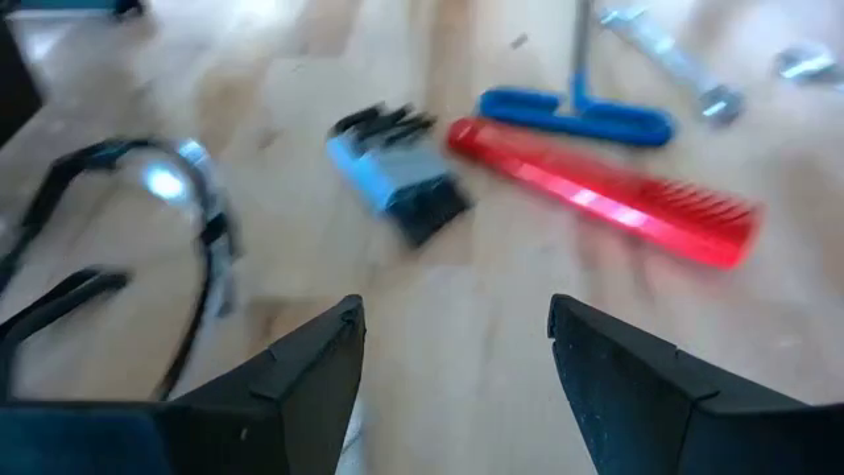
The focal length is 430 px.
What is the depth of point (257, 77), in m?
0.268
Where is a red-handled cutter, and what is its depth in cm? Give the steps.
Pixel: (690, 218)
Opposite edges: (449, 139), (750, 240)
Size in the image = √((750 − 449)² + (240 − 139)²) = 317 px
Physical size ≈ 13.6 cm
Depth = focal length × physical size ÷ size in the image = 430 × 13.6 ÷ 317 = 18.4 cm
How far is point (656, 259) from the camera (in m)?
0.179
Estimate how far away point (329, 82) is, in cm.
26.3
